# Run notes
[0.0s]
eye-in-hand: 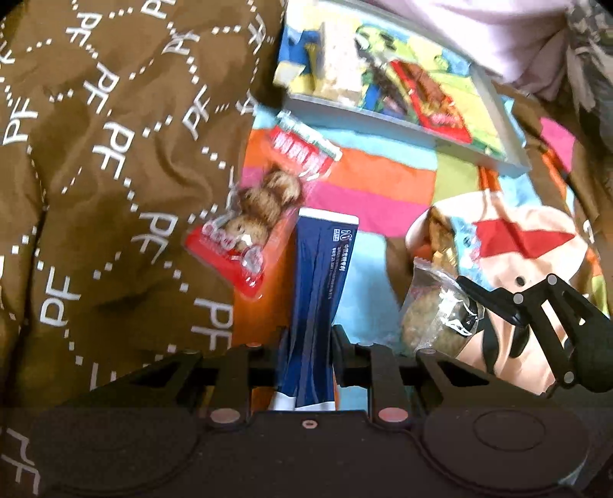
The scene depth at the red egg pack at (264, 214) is 19.3 cm.
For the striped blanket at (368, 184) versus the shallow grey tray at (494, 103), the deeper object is the shallow grey tray.
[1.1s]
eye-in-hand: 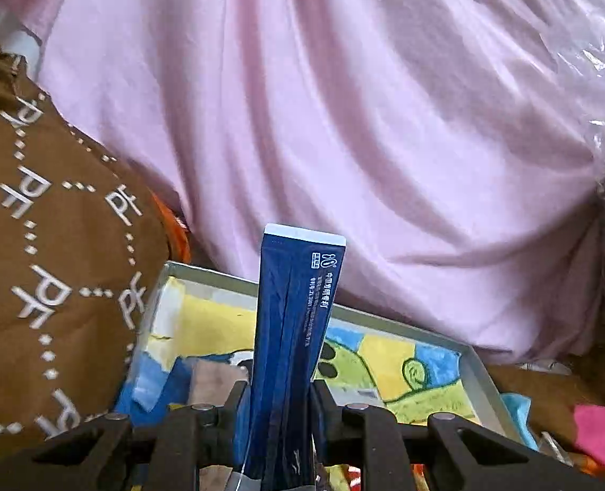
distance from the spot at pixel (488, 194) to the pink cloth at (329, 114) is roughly 22.1 cm
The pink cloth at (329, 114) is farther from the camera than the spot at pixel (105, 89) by 6.6 cm.
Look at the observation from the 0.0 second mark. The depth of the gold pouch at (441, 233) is 26.7 cm.
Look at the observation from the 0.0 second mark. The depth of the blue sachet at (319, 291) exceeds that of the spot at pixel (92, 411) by 11.0 cm.
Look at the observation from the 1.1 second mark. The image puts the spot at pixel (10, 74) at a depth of 24.3 cm.
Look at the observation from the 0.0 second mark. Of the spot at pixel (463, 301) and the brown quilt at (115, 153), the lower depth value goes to the brown quilt at (115, 153).
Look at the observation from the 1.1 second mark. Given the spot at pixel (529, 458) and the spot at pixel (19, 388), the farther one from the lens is the spot at pixel (19, 388).
